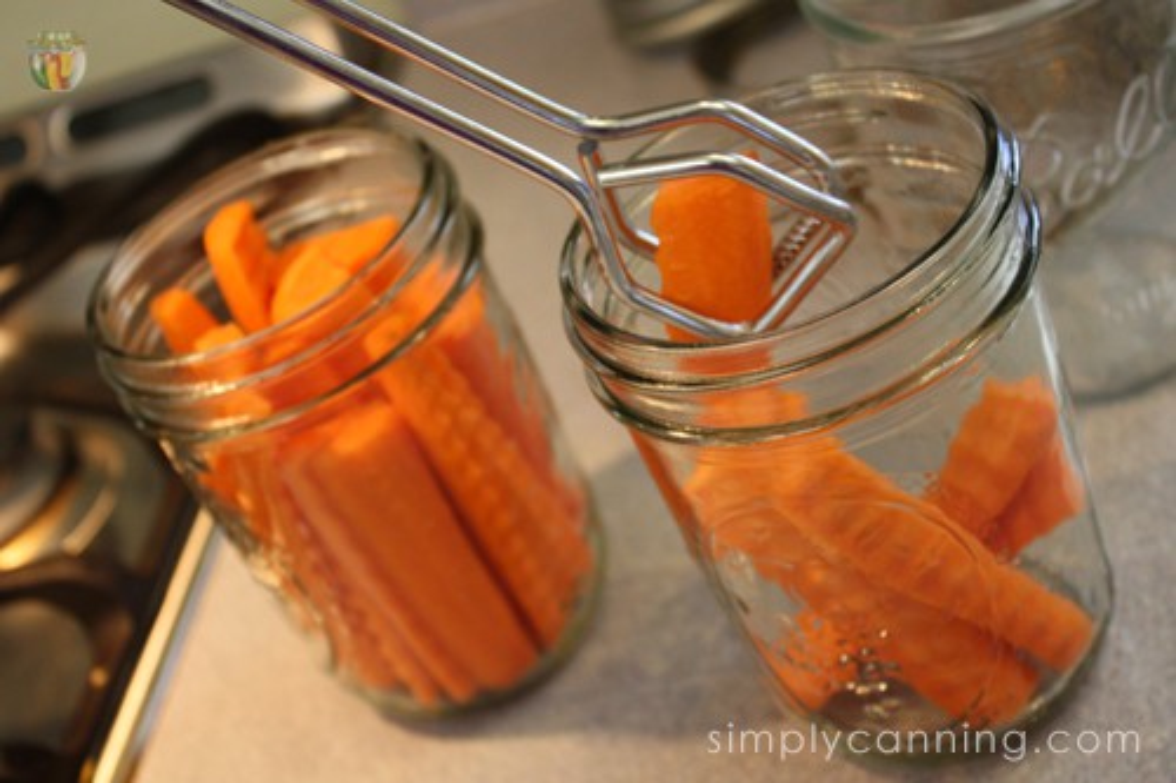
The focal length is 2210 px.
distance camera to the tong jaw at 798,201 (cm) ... 37.8
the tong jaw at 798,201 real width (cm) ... 4.0
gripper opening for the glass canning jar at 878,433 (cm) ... 7.5
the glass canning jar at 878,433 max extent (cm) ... 12.2
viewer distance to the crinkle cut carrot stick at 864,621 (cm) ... 39.7
